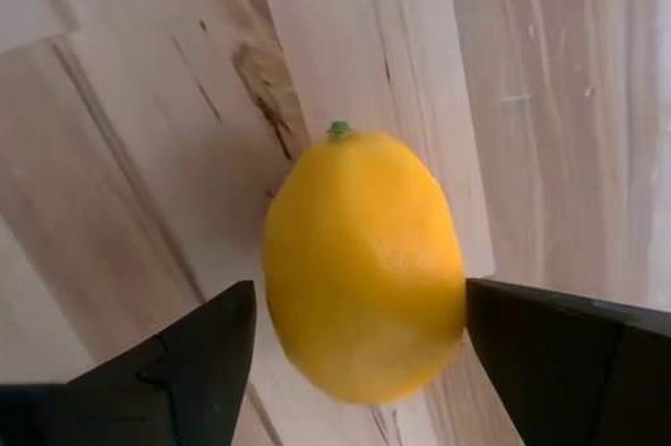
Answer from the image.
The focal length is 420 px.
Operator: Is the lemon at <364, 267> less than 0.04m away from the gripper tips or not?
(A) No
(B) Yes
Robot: B
